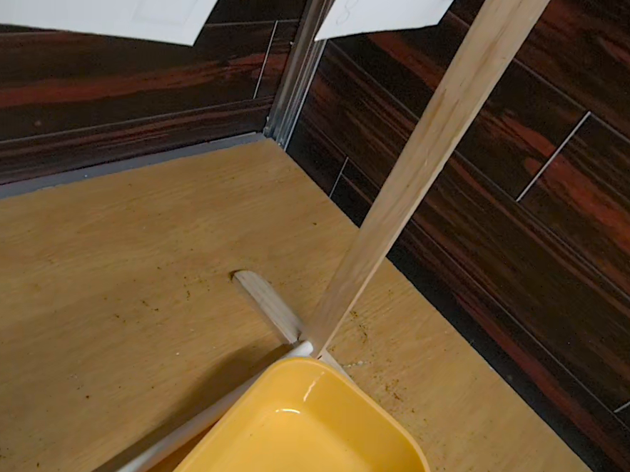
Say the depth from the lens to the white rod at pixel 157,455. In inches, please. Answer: 14.2 in
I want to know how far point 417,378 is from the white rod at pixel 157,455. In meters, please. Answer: 0.292 m
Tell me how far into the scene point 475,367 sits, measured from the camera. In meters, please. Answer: 0.576 m
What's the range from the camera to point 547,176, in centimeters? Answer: 54.0 cm
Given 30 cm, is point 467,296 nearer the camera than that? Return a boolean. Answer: False
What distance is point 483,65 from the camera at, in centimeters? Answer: 29.4 cm
